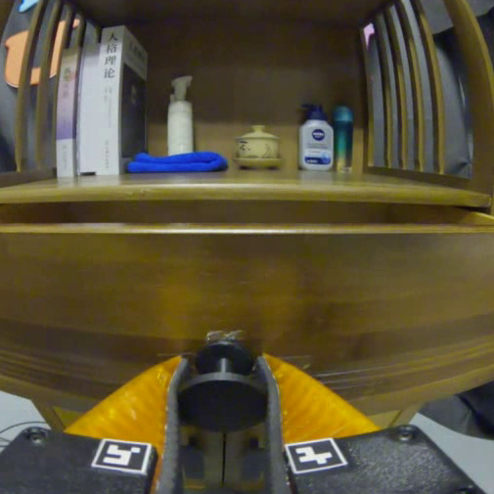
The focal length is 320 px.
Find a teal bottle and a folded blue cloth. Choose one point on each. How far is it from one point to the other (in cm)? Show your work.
Teal bottle: at (342, 139), depth ≈ 53.9 cm
Folded blue cloth: at (178, 162), depth ≈ 43.9 cm
Offset across the image ≈ 29.9 cm
Depth offset = 53.9 - 43.9 = 10.0 cm
Straight-line distance = √(offset across the image² + depth offset²) = √(29.9² + 10.0²) = 31.5 cm
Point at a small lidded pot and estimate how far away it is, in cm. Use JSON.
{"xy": [257, 146], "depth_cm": 49.3}
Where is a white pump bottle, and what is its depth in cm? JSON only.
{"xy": [180, 117], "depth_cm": 51.0}
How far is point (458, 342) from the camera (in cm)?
14.9
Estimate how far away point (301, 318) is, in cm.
13.9
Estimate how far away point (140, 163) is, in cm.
43.5
